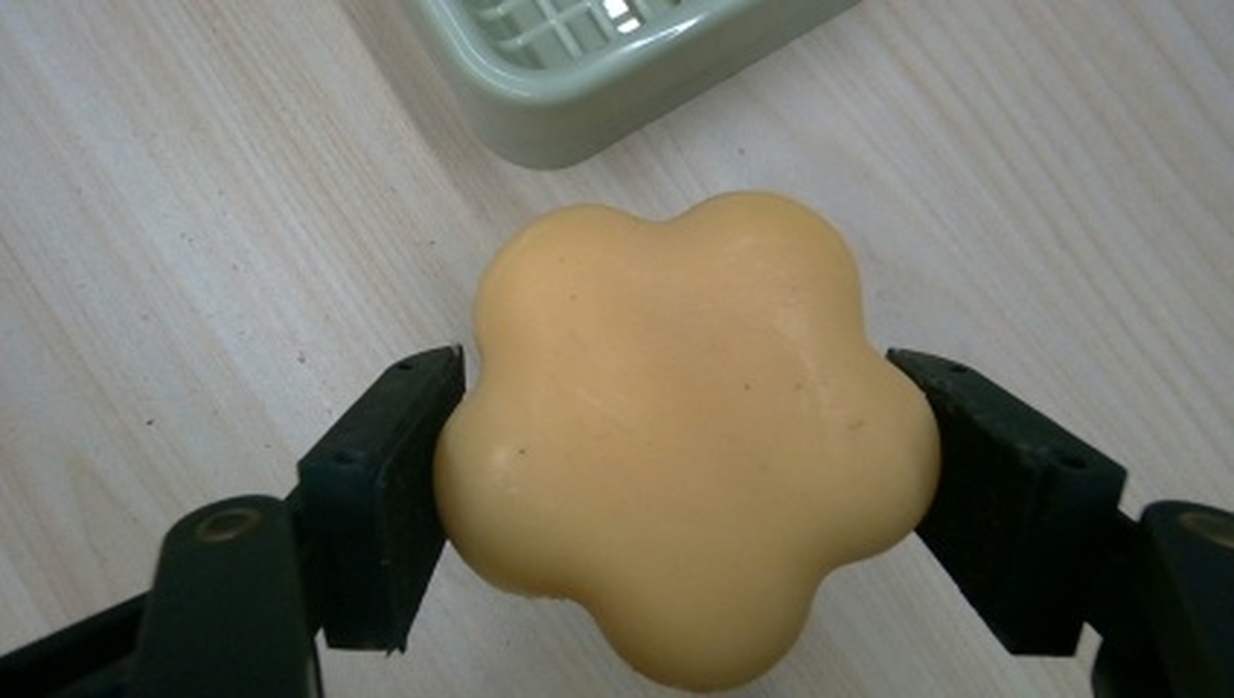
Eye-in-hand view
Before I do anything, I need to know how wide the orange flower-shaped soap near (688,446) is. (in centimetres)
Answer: Approximately 5.8 cm
